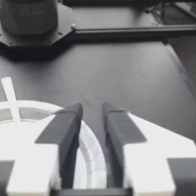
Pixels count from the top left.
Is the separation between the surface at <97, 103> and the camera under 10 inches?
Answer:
No.
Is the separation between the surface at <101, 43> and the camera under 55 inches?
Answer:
Yes.
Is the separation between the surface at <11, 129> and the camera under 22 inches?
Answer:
Yes.
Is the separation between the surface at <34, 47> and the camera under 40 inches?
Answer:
Yes.
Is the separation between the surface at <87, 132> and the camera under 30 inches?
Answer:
Yes.
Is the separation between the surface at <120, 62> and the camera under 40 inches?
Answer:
Yes.
